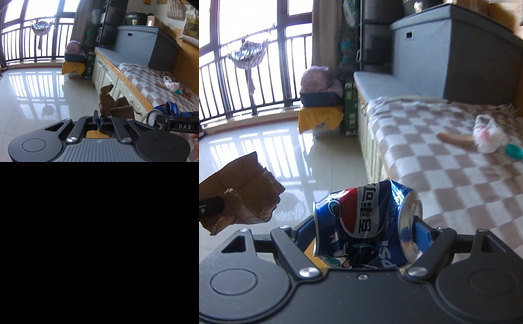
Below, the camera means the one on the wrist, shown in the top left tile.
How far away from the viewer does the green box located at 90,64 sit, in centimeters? 136.6
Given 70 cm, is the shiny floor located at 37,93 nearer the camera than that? No.
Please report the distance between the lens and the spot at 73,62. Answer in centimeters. 125.3
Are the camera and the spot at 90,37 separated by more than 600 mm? Yes.
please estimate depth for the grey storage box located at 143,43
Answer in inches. 24.7
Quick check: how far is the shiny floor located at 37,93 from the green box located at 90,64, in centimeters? 86.0
